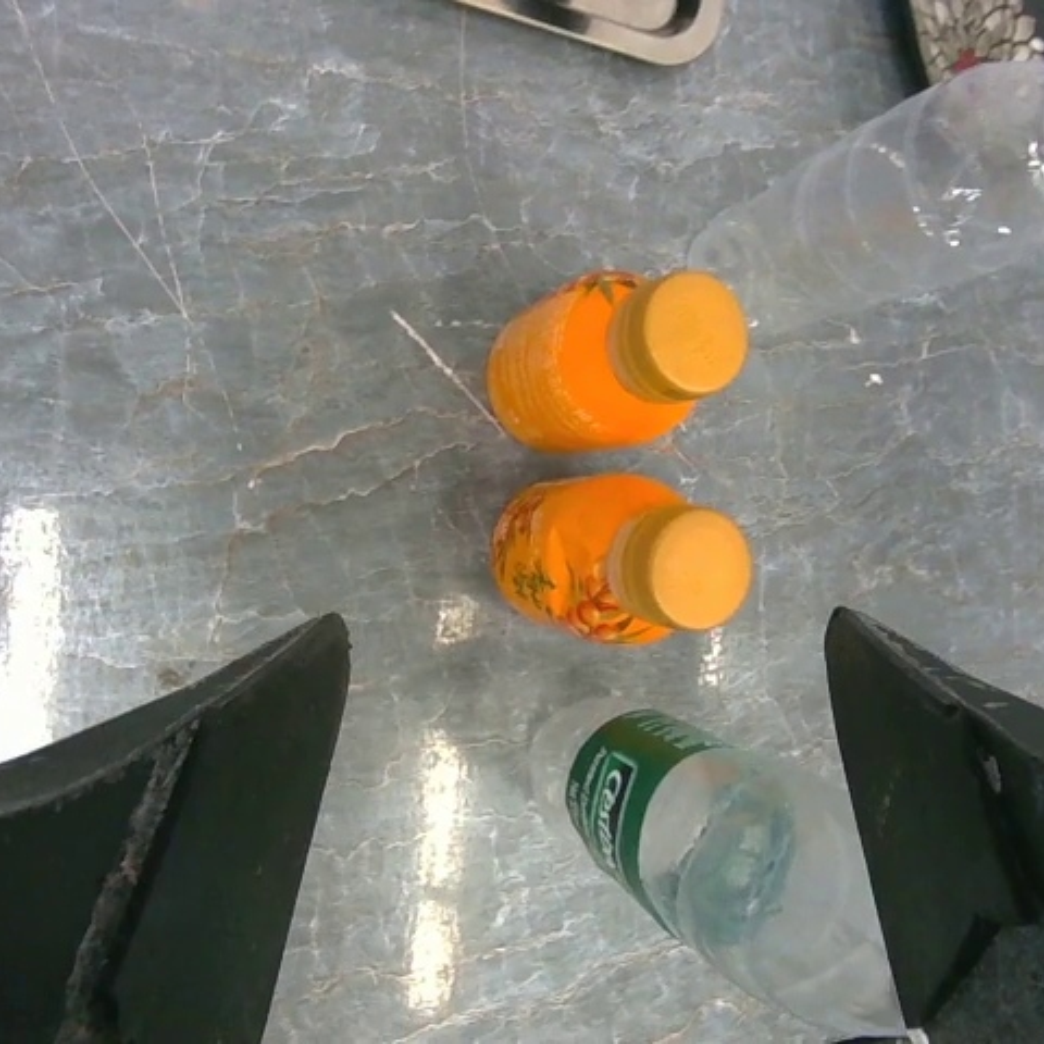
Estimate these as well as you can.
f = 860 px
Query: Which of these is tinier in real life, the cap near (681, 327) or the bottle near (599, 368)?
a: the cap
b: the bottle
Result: a
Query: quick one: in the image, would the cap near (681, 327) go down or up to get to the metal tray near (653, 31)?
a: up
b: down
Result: a
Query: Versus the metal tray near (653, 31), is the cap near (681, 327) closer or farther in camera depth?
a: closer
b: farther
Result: a
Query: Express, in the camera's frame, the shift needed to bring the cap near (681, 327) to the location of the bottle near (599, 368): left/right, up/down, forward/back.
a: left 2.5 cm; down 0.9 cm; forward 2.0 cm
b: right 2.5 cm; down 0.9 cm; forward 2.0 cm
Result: a
